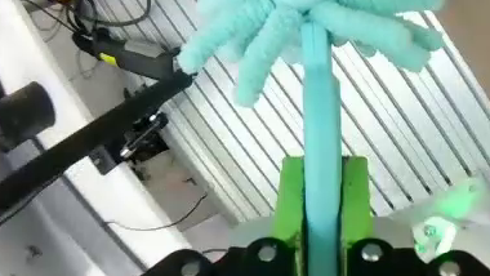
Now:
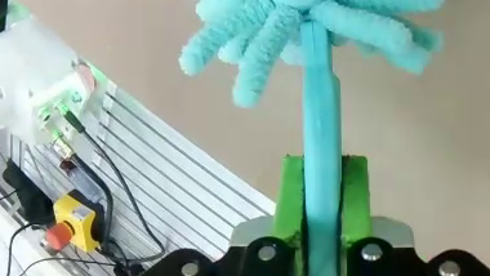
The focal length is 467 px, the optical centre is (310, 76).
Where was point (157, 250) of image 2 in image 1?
[136, 15]
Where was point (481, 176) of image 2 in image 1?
out of view
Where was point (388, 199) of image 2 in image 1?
out of view
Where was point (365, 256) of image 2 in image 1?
on the gripper
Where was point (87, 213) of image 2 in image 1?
out of view
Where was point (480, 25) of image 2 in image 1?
out of view
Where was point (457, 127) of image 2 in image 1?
out of view
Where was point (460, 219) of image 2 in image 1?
out of view
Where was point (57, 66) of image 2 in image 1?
out of view
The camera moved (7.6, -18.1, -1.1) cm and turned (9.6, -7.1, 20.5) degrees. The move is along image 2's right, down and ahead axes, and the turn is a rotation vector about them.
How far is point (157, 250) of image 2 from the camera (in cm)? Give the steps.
Same point in image 1: (136, 15)
Lens distortion: too large to triangulate
Estimated depth ~ 69.2 cm
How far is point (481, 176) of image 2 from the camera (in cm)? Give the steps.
Same point in image 1: out of view, so can't triangulate
Estimated depth ~ 29.1 cm
